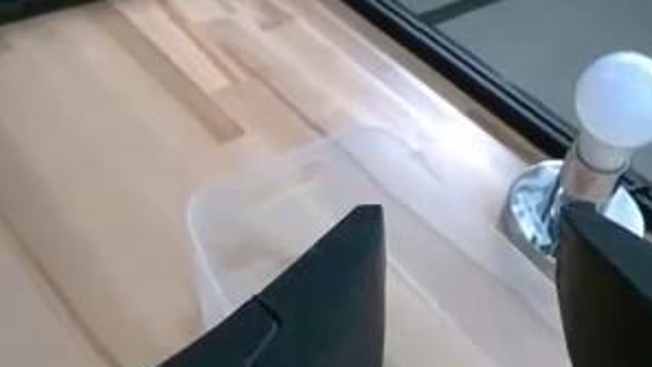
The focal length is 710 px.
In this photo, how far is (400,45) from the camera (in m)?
0.638

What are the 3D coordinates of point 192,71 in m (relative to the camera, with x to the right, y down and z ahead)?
(-0.104, -0.089, 0.576)

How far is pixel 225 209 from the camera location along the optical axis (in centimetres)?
48.0

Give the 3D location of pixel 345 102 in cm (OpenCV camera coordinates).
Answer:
(1.7, -6.6, 57.4)

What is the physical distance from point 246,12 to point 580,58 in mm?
1819

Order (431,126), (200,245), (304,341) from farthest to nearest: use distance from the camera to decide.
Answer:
(431,126)
(200,245)
(304,341)

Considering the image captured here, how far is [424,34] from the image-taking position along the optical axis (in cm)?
63.2

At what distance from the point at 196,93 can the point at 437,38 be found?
22.1 cm

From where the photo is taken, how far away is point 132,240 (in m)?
0.456

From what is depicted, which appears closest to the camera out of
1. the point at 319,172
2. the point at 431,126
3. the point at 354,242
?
the point at 354,242

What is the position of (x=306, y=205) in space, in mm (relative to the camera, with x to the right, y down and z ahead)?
(-12, 14, 492)

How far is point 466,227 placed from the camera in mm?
496

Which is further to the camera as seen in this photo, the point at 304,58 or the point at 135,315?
the point at 304,58

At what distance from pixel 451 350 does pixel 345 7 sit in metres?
0.365

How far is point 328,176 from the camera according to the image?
51.3cm

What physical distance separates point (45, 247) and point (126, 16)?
0.244m

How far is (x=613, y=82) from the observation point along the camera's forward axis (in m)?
0.397

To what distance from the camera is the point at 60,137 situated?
0.509m

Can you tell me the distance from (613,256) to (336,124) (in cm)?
47.4

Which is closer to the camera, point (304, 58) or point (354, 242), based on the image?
point (354, 242)

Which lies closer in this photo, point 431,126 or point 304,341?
point 304,341

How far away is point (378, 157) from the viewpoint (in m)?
0.533

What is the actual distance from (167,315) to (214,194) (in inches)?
3.71
